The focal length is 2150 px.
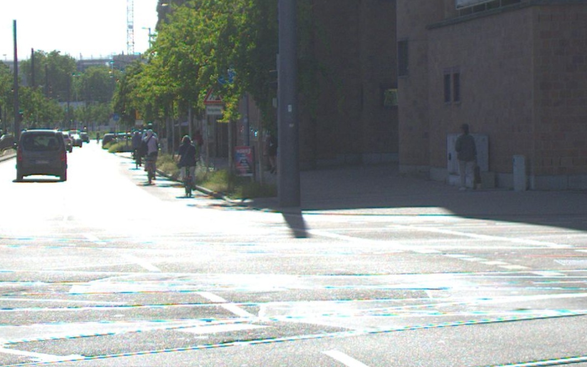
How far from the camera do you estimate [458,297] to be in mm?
19463

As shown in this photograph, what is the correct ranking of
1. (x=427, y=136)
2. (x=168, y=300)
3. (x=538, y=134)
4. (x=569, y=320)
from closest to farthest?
(x=569, y=320), (x=168, y=300), (x=538, y=134), (x=427, y=136)

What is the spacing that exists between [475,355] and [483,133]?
127 feet

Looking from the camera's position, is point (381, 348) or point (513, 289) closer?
point (381, 348)

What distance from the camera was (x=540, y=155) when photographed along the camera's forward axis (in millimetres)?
51608

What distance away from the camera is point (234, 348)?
51.2 feet

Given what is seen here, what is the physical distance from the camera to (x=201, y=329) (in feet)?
55.3

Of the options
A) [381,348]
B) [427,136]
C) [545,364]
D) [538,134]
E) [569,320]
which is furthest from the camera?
[427,136]

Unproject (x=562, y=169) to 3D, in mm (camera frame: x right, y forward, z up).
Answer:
(6383, 51092, 348)

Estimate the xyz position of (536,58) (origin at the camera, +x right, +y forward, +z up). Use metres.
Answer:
(5.95, 52.70, 3.03)

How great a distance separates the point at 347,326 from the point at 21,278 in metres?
6.68

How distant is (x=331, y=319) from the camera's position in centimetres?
1767

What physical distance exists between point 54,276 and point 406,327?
693cm

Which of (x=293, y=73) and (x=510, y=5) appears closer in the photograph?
(x=293, y=73)

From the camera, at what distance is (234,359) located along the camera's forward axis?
14636 mm

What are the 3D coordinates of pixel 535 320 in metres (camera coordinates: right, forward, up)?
(1.94, 17.30, -1.09)

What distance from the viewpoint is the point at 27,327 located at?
1745 centimetres

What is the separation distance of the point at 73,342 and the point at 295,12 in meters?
39.1

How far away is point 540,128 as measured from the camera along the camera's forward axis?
5244cm

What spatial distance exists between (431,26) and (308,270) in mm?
43555

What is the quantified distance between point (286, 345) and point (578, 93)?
36.2 m

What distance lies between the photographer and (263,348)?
15.5 metres

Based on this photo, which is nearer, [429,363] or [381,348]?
[429,363]
